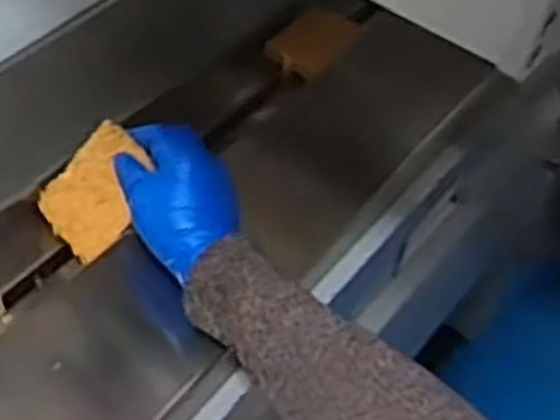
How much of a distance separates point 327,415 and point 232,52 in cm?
54.8

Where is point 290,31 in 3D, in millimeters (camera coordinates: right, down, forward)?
(10, -177, 951)

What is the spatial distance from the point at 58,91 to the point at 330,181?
0.313 meters

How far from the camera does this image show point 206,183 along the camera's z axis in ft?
2.180

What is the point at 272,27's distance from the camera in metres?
0.956

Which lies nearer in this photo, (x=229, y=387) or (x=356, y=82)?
(x=229, y=387)

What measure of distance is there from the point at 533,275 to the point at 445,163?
3.140 feet

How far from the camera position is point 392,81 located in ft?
2.981

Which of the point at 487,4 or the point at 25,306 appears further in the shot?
the point at 25,306

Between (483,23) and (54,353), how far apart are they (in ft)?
2.121

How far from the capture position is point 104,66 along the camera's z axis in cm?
107.2

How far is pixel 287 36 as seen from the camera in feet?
3.135

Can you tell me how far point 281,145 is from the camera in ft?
3.407

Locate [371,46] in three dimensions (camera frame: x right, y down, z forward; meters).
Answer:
(0.084, -0.152, 0.896)

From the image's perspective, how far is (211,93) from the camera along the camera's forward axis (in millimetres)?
1023

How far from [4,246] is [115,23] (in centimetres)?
35.1

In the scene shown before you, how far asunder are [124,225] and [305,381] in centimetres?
21.4

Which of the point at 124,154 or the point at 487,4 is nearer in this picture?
the point at 487,4

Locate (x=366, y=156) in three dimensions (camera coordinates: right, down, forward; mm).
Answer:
(87, -55, 994)

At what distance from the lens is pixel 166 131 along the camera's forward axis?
27.19 inches

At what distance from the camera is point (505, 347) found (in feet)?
6.130

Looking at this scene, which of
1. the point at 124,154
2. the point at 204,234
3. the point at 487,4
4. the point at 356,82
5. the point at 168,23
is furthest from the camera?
the point at 168,23

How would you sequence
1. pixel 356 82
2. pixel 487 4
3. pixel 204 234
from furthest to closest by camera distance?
1. pixel 356 82
2. pixel 204 234
3. pixel 487 4
